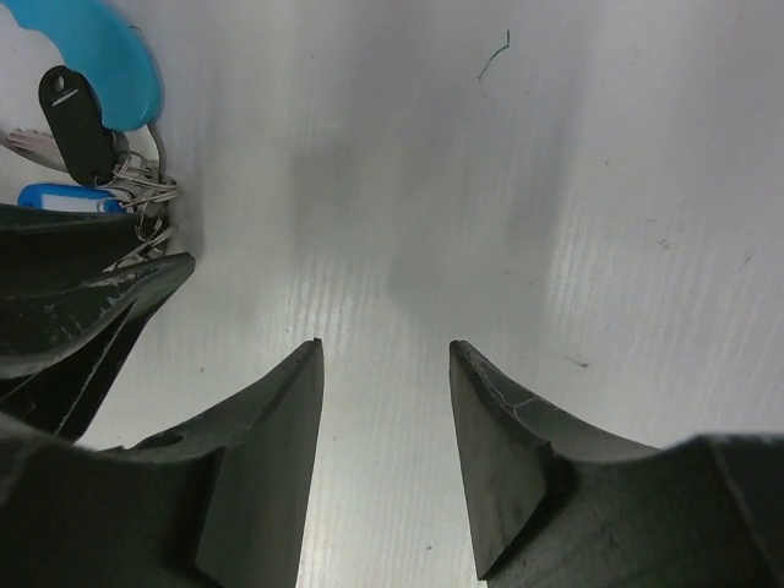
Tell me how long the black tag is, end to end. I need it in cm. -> 4.7 cm end to end.
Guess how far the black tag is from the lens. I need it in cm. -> Its depth is about 18.4 cm.
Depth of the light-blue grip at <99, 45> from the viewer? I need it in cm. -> Depth: 17.6 cm.
